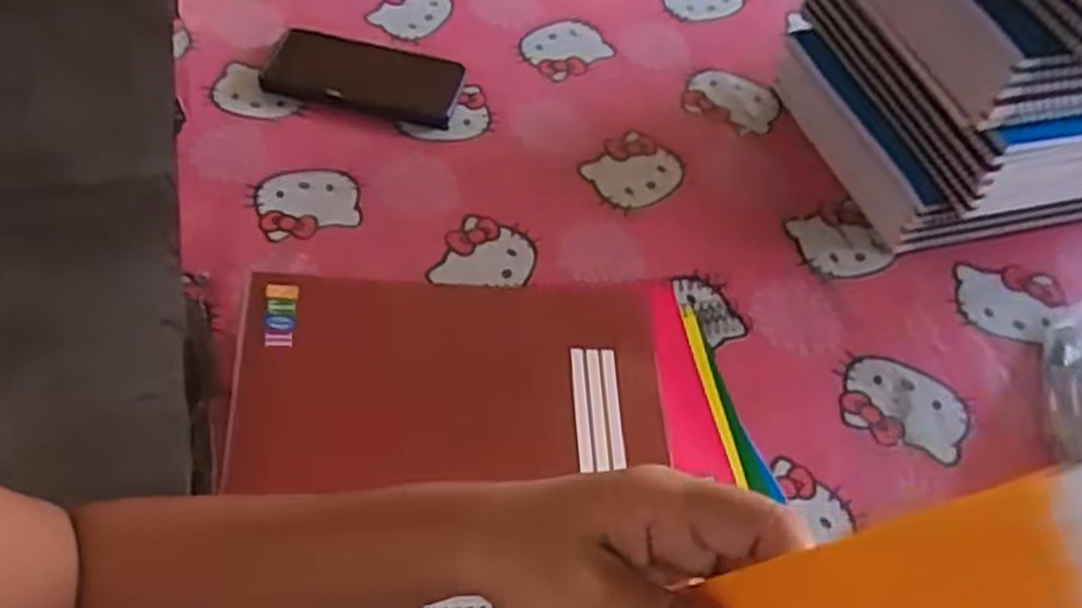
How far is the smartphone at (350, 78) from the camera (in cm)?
75.3
